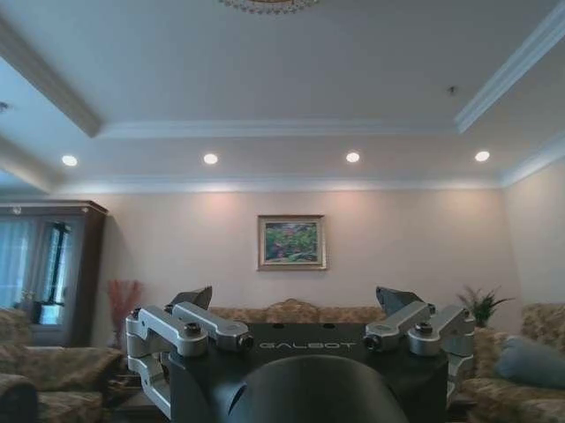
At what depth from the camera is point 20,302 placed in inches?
134.99

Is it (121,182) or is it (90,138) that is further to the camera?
(121,182)

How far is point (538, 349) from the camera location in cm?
211.0

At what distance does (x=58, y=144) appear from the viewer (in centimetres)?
341.2

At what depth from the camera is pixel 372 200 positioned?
418.1 centimetres

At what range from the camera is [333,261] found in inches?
156.40

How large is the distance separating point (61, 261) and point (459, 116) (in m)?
4.239

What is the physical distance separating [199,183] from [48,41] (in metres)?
2.165

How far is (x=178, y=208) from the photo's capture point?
414.2cm

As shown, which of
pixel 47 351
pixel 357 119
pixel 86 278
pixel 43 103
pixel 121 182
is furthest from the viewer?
pixel 121 182

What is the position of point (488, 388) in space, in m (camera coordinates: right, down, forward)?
(1.303, 1.087, 2.115)

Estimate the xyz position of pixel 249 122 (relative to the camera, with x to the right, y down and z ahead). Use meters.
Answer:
(-0.274, -0.869, 3.278)

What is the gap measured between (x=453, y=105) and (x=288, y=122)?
1483 millimetres

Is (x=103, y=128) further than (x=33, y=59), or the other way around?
(x=103, y=128)

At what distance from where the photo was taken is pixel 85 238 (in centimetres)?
365.0

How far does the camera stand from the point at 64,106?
2804 mm

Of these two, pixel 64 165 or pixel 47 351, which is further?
pixel 64 165

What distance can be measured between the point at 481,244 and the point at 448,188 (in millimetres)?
770

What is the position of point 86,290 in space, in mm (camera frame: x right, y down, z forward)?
(-2047, 823, 3650)

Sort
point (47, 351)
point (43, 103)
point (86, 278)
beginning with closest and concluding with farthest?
point (47, 351) < point (43, 103) < point (86, 278)

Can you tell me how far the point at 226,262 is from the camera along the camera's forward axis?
396.5 centimetres

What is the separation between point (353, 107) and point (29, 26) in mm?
2428

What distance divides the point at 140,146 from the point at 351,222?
8.123ft
